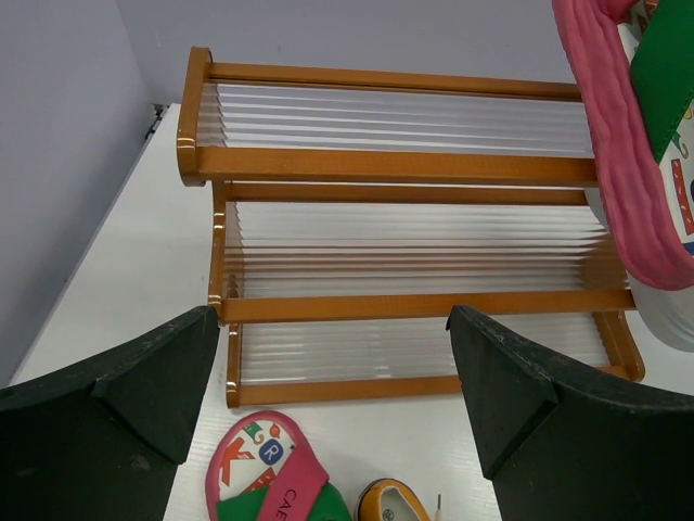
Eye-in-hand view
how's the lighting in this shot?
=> Fairly dim, indoor lighting
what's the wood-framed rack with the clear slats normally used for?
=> Holding or storing items
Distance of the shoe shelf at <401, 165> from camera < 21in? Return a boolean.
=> true
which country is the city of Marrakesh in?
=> Morocco
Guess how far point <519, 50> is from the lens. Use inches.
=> 20.6
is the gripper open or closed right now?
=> Open
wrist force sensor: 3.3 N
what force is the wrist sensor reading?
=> The wrist force sensor reads 3.3 N.
